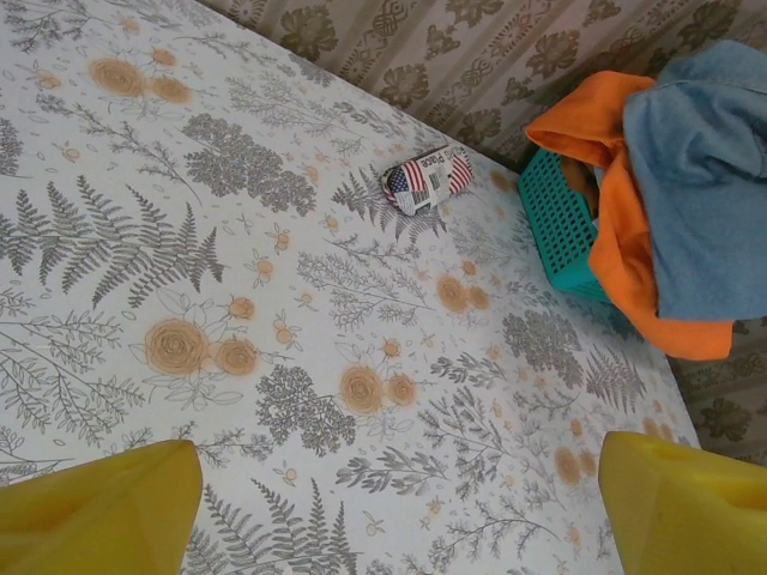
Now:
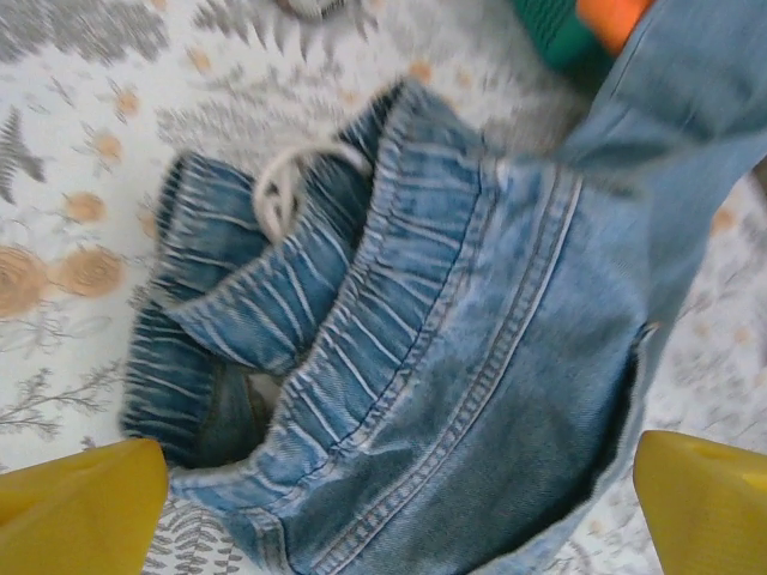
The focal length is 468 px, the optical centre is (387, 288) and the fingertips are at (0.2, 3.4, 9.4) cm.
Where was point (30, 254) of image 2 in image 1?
[201, 332]
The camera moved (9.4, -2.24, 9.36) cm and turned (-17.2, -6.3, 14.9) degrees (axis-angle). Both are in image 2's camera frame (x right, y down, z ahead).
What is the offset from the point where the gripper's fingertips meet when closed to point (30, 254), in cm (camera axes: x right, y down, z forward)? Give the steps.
Same point in image 1: (201, 332)
Lens distortion: small
Without the rotation = (201, 332) rotated by (17.2, 6.3, -14.9) degrees = (257, 231)
Parallax in x = 257 - 30 = 227 px
Pixels from centre = 257 - 387 = -130 px
Depth = (focal length · move right - pixels from centre · move ahead) / parallax = (468 · 9.4 - (-130) · 9.36) / 227 = (4399.2 - (-1216.8)) / 227 = 5616 / 227 = 24.7 cm
Right of the camera ≈ -19.1 cm
Down from the camera ≈ -1.8 cm
Offset = (right, down, depth) - fingertips = (-19.1, -1.8, 24.7) - (0.2, 3.4, 9.4) = (-19.3, -5.2, 15.3) cm
Between the fingers? no
